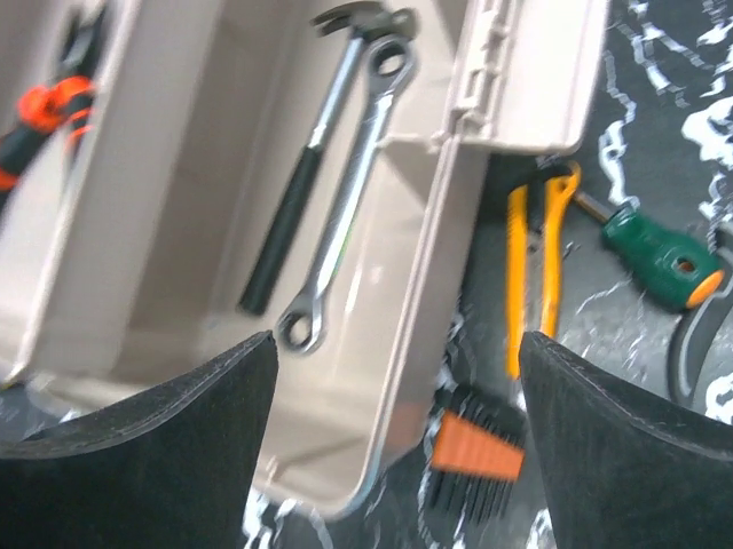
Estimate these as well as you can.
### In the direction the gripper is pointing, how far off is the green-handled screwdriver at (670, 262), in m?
0.078 m

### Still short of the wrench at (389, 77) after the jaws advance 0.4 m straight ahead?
no

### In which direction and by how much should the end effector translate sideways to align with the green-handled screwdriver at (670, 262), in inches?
right: 5.5 in

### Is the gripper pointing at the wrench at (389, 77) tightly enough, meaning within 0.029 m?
no

